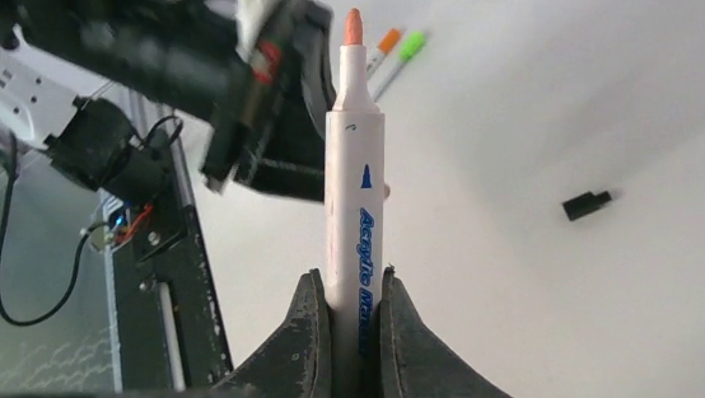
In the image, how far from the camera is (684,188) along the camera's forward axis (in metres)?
0.382

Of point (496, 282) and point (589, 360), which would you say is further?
point (496, 282)

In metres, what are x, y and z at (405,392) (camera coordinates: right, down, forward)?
(0.007, 0.027, 0.074)

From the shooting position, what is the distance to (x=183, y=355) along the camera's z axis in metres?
0.522

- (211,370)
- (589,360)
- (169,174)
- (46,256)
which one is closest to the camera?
(589,360)

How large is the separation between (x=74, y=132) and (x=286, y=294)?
0.938 ft

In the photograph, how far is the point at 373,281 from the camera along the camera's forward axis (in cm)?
11.4

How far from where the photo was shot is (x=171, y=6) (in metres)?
0.273

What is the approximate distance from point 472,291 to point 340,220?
1.077 ft

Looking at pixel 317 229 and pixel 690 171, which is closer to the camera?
pixel 690 171

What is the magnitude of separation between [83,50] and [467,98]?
0.345m

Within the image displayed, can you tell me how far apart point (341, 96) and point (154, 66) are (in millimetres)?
193

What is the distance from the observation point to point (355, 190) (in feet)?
0.364

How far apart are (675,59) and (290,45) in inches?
13.46

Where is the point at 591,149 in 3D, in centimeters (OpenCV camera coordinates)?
(18.9, -3.9, 43.2)

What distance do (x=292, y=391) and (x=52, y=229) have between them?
77.7 centimetres

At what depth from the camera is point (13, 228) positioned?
31.35 inches

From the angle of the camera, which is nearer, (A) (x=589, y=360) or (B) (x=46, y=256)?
(A) (x=589, y=360)

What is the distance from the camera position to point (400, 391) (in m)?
0.075

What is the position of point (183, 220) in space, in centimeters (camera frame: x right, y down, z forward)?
(-18.9, 2.5, 61.9)

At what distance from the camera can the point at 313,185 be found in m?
0.329

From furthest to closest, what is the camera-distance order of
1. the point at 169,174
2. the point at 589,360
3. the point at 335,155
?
the point at 169,174 > the point at 589,360 > the point at 335,155

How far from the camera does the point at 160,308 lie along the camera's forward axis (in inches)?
22.26
